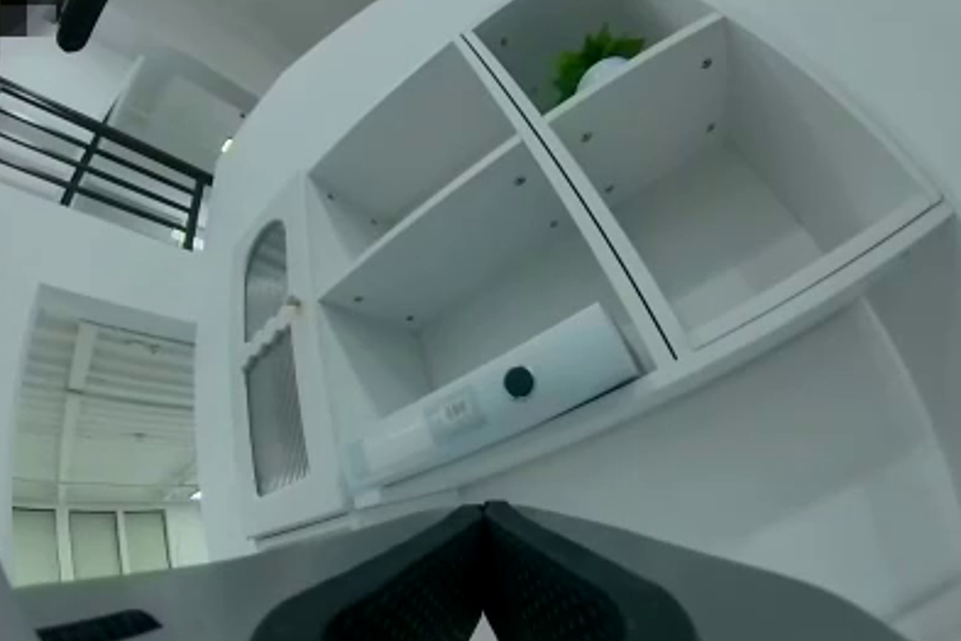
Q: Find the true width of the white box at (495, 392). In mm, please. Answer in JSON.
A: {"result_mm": 67}
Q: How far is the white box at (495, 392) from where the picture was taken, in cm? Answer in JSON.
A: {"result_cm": 31}
